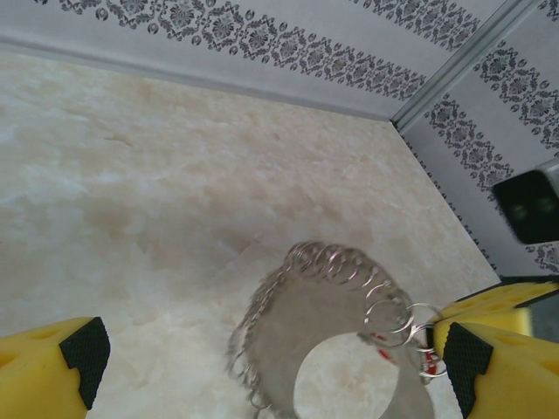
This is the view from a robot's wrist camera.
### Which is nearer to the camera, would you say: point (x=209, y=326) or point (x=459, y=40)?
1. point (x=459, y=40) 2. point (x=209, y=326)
2. point (x=209, y=326)

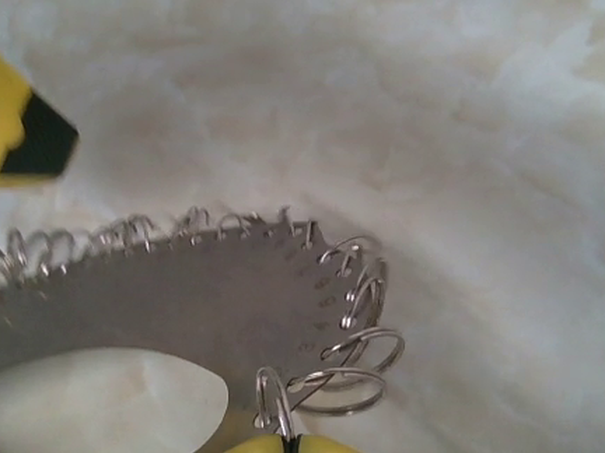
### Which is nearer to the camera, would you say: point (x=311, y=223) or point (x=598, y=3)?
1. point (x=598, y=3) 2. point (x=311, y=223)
2. point (x=311, y=223)

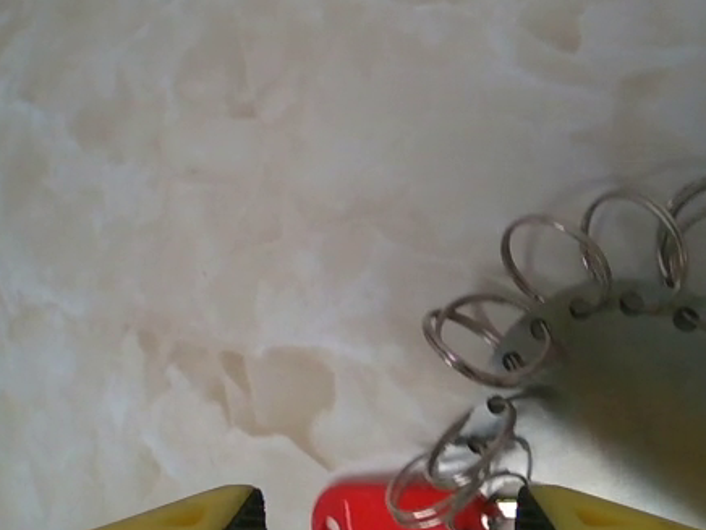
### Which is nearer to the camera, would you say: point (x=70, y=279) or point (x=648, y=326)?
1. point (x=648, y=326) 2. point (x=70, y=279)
1. point (x=648, y=326)

